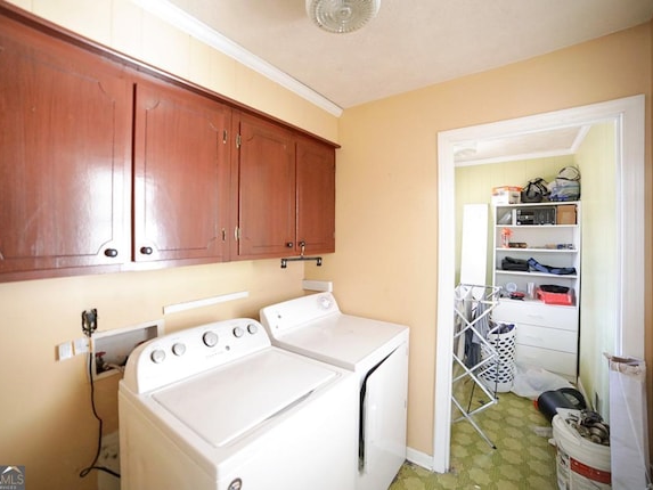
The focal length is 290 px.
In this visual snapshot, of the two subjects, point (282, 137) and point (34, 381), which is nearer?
point (34, 381)

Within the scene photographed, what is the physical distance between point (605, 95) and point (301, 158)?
65.7 inches

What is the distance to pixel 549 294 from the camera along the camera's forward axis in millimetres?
3185

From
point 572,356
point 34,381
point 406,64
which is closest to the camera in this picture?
point 34,381

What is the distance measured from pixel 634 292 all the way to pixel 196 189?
215 centimetres

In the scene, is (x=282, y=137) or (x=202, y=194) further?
(x=282, y=137)

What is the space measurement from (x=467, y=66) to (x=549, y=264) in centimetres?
277

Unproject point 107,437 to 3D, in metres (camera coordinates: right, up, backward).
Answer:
(-1.06, -0.92, -1.36)

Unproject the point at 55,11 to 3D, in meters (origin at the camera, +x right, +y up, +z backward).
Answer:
(-0.96, 0.82, -0.99)

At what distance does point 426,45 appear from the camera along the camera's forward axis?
61.9 inches

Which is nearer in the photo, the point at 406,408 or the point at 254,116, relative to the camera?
the point at 254,116

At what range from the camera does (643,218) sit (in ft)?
4.68

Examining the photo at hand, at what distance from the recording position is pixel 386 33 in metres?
1.48

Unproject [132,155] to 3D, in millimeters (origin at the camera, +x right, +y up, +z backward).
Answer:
(-776, 357, -1132)

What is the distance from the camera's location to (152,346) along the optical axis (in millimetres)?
1220

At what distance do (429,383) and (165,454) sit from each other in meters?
1.64

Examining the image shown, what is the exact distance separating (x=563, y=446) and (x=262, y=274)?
2.07 metres

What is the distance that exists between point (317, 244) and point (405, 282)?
69cm

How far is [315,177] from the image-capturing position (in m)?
2.14

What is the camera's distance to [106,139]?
3.47 feet

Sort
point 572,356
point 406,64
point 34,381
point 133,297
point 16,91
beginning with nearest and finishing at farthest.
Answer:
point 16,91
point 34,381
point 133,297
point 406,64
point 572,356

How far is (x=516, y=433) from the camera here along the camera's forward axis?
2.30 m

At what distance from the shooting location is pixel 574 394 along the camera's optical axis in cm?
245
